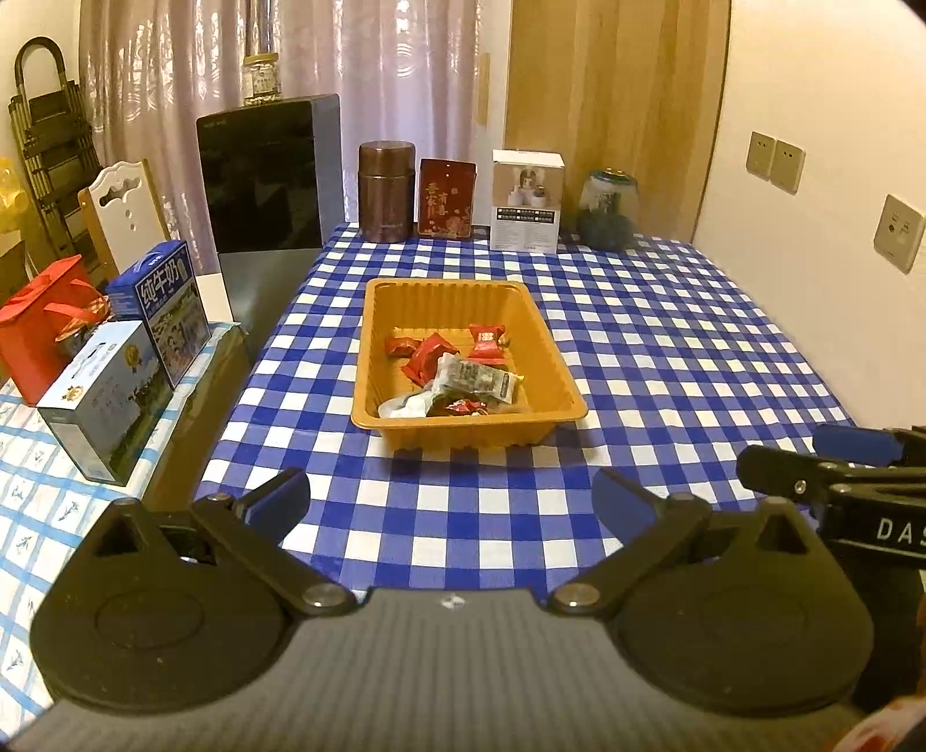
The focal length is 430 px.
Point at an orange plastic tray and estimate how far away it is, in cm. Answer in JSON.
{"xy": [371, 359], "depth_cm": 43.7}
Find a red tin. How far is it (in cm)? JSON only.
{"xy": [447, 198], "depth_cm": 79.5}
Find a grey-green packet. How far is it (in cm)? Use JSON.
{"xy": [478, 376], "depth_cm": 46.6}
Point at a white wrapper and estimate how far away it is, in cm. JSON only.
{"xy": [403, 405], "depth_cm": 42.8}
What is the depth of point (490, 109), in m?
1.005
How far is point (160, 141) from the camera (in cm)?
144.4
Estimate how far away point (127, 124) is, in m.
1.354
